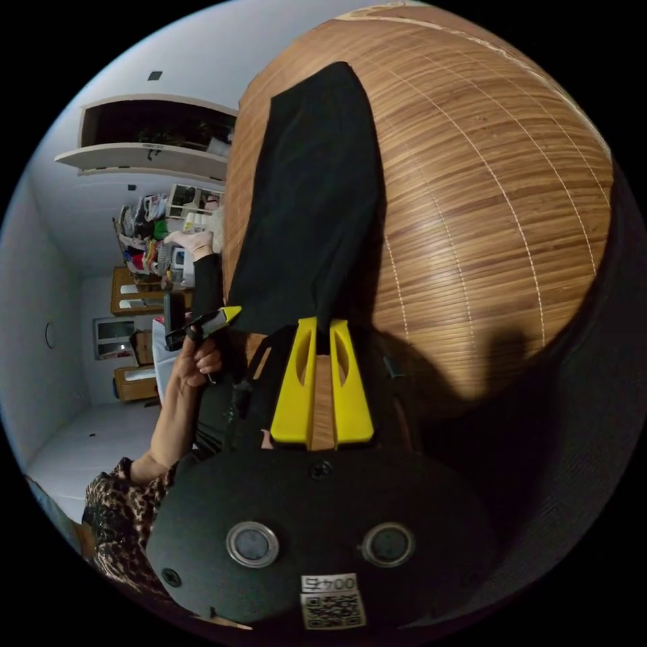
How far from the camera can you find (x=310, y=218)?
24.5 centimetres

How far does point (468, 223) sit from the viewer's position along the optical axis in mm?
133

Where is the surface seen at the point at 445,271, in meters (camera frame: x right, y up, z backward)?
(0.118, 0.055, -0.158)

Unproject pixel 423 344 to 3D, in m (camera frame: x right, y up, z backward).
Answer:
(0.102, -0.017, -0.181)

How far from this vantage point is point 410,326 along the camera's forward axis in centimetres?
18.9

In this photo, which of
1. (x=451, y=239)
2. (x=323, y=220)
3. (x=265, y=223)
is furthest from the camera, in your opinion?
(x=265, y=223)

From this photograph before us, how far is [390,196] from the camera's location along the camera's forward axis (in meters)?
0.182

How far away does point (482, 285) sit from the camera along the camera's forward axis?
0.445 ft

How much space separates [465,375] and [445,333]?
0.154 feet

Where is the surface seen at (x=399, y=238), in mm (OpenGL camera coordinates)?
(81, 99, -186)

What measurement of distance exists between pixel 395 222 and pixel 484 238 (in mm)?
98

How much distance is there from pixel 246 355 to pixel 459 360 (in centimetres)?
45.3

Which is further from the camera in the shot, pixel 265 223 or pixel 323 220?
pixel 265 223

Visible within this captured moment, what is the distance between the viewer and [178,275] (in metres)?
2.292

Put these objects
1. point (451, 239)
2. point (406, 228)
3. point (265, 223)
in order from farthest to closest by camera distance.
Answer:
point (265, 223)
point (406, 228)
point (451, 239)

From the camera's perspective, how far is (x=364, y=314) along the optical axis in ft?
0.743

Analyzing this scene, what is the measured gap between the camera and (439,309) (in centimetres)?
16.7

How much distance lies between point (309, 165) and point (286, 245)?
0.144 meters

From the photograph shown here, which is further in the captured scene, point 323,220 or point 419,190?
point 323,220

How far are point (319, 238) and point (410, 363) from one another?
7.83 inches

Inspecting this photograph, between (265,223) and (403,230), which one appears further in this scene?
(265,223)

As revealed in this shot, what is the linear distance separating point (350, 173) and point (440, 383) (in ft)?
0.909

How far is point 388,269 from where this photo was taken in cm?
19.9
